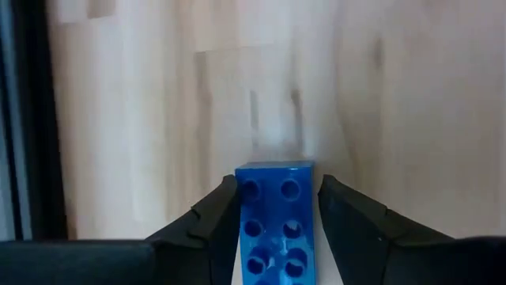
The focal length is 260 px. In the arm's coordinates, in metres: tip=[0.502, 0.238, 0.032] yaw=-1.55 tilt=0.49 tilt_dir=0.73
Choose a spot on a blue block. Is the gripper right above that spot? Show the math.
Blue block: at (275, 218)
Where the gripper would land: (279, 189)
Gap right in the image ≈ 0.000 m
Gap up in the image ≈ -0.010 m
Image right, in the arm's axes = (cos(yaw), sin(yaw)) = (cos(-1.55), sin(-1.55)) = (0.021, -1.000)
Image up, in the arm's axes = (-sin(yaw), cos(yaw)) = (1.000, 0.021)
Move = gap right * image right + gap up * image up = 0.000 * (0.021, -1.000) + (-0.010) * (1.000, 0.021) = (-0.010, 0.000) m
Goal = tip + move = (0.502, 0.238) + (-0.010, 0.000) = (0.492, 0.238) m
Length of the move = sqrt((-0.010)^2 + 0.000^2) = 0.010 m
Lined up (within 0.02 m)? 0.010 < 0.02, so yes
